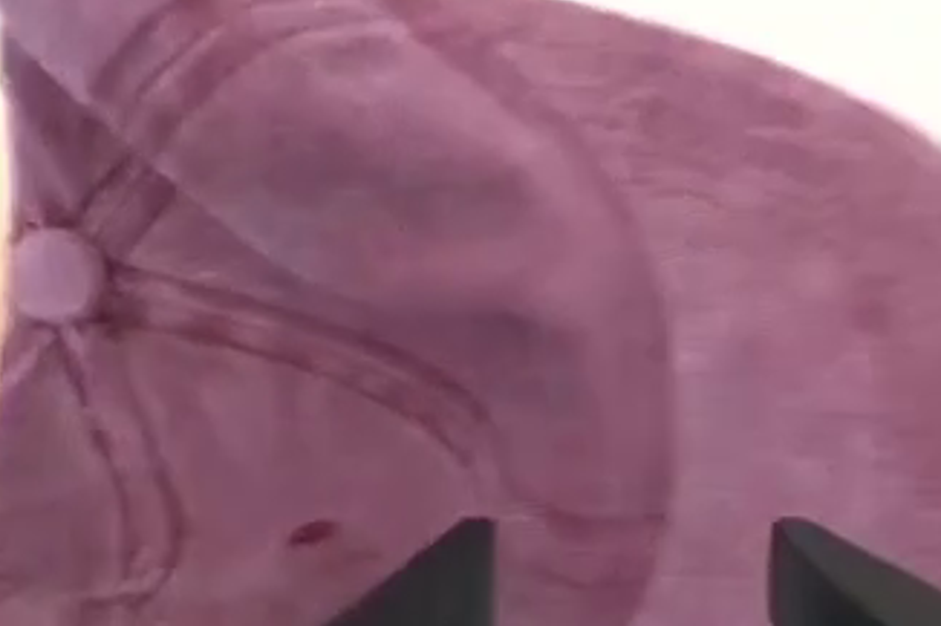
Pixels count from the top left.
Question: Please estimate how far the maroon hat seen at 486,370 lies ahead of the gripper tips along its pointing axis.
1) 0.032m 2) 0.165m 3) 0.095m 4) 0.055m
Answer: 4

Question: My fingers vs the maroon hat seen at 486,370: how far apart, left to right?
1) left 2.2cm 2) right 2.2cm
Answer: 1

